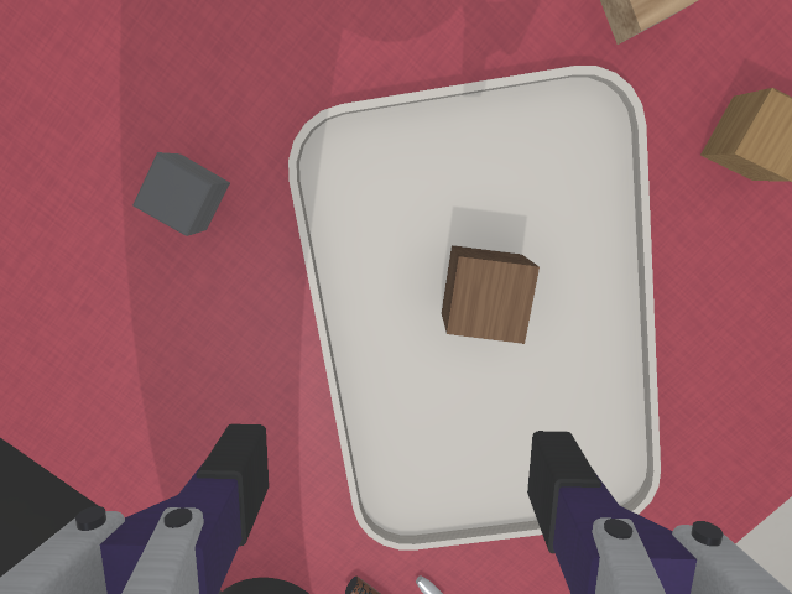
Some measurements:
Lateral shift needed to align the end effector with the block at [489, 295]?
Estimate: 4.6 cm right.
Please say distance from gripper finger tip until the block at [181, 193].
I estimate 21.5 cm.
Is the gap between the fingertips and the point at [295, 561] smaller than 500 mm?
Yes.
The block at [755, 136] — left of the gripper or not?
No.
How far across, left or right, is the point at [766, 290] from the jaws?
Roughly 22.2 cm right.
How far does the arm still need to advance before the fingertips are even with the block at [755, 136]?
17.1 cm along the approach axis.
